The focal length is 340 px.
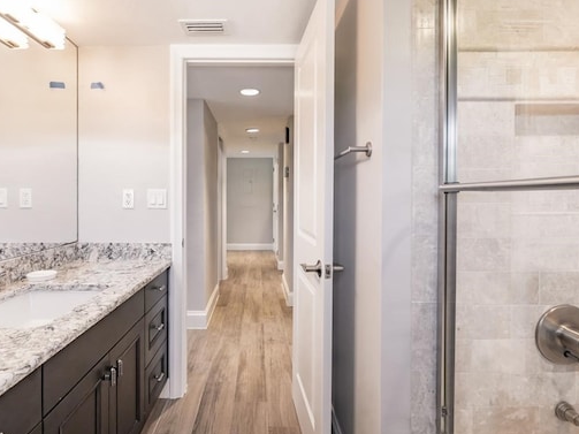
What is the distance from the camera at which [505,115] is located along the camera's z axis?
120cm

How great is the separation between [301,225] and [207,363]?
147 cm

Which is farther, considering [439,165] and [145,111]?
[145,111]

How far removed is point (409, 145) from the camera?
113 centimetres

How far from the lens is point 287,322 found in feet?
11.6

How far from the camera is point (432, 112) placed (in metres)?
1.15

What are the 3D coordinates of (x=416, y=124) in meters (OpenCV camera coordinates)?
(0.41, -0.30, 1.14)

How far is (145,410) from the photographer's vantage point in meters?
1.70

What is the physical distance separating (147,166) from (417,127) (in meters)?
1.59

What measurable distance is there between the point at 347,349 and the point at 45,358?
1219 millimetres

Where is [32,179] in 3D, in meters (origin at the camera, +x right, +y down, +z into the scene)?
(-1.38, -0.20, 1.73)

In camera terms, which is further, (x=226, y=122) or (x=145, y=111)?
(x=226, y=122)

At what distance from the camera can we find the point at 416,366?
1.16 metres

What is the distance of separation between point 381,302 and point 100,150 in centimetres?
188

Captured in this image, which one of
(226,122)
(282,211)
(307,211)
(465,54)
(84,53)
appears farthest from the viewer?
(282,211)

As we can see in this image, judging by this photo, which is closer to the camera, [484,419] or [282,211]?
[484,419]

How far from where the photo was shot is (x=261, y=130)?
15.6ft

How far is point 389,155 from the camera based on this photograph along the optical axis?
1.13 m

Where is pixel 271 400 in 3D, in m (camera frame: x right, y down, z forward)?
(-0.12, 1.13, 2.16)

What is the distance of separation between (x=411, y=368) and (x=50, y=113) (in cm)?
217

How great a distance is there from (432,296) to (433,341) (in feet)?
0.48

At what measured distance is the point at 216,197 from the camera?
452 cm

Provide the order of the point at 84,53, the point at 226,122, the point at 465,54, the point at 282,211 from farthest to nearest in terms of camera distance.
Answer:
the point at 282,211 > the point at 226,122 > the point at 84,53 > the point at 465,54
